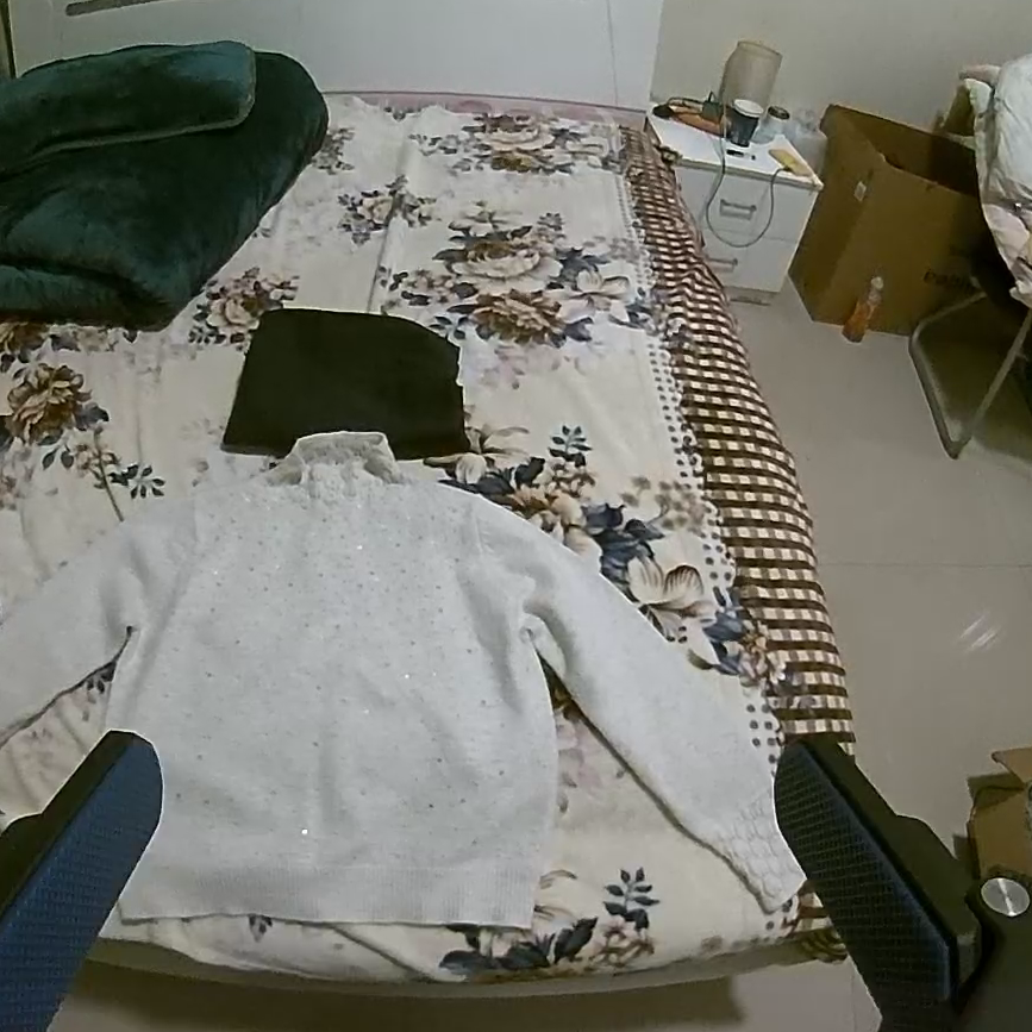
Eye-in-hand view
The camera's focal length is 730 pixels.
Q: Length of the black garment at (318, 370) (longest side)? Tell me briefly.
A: 29.3 centimetres.
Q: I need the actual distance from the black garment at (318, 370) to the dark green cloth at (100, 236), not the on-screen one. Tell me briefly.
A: The distance is about 43.9 centimetres.
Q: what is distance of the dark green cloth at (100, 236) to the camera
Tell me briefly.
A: Depth: 96.3 centimetres.
